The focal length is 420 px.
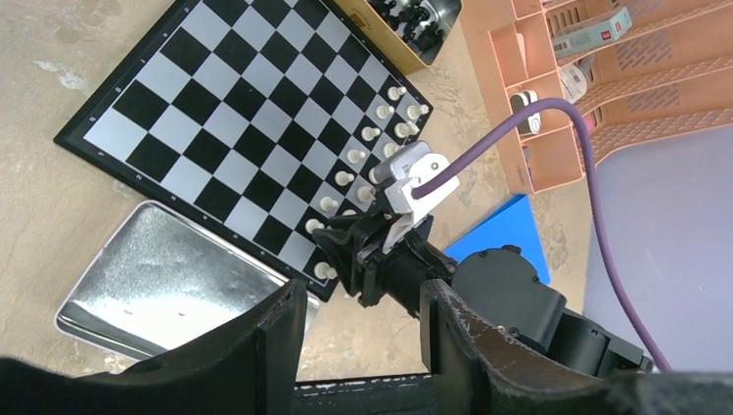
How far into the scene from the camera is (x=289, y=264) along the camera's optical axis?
43.9 cm

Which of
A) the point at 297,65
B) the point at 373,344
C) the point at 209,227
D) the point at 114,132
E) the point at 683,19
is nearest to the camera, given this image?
the point at 114,132

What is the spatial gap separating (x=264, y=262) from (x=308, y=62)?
213mm

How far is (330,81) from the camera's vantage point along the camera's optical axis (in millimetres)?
463

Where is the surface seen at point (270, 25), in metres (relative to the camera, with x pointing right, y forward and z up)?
(-0.095, 0.426, 0.180)

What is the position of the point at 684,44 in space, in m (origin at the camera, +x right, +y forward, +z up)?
(0.508, 0.642, 0.260)

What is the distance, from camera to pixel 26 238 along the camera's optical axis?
1.110 ft

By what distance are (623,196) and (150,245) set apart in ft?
2.664

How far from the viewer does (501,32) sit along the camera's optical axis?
568 mm

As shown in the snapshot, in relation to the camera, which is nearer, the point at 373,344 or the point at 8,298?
the point at 8,298

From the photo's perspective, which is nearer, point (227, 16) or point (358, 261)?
point (358, 261)

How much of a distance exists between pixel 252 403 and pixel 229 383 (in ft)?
0.054

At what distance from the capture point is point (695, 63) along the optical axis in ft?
2.096

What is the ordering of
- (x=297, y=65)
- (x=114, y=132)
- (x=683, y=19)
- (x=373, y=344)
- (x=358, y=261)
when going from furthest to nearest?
(x=683, y=19) → (x=373, y=344) → (x=297, y=65) → (x=114, y=132) → (x=358, y=261)

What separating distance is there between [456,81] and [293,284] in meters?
0.519

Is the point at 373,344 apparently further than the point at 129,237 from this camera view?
Yes

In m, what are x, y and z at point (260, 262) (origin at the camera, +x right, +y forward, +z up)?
(-0.105, 0.424, -0.055)

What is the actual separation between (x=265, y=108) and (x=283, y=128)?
26 millimetres

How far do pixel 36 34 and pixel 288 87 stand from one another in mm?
200

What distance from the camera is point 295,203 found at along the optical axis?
441 mm

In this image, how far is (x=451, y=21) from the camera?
20.69 inches

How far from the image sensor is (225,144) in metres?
0.403

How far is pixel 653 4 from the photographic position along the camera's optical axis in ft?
2.141
